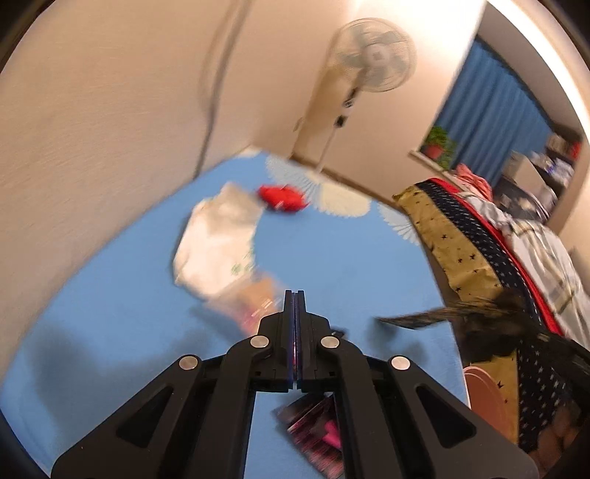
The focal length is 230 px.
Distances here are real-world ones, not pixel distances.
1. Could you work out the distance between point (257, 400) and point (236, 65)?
407 millimetres
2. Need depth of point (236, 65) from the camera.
257 millimetres
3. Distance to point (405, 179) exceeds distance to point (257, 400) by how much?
1333 millimetres
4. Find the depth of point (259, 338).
79 millimetres
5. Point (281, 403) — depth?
147 millimetres
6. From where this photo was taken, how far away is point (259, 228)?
311 millimetres
